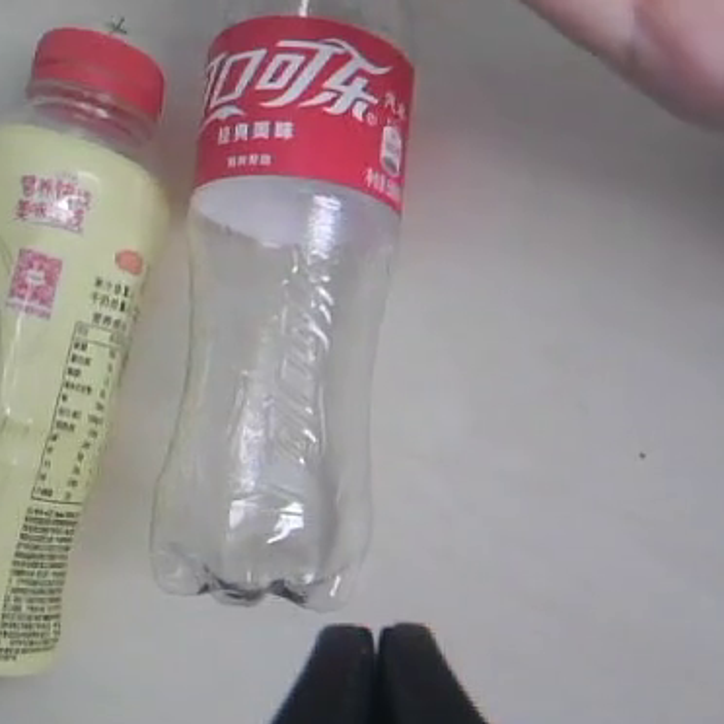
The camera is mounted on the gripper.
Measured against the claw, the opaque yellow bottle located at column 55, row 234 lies left.
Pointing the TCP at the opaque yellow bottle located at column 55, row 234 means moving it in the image up.
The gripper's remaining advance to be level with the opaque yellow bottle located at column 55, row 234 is 0.178 meters.
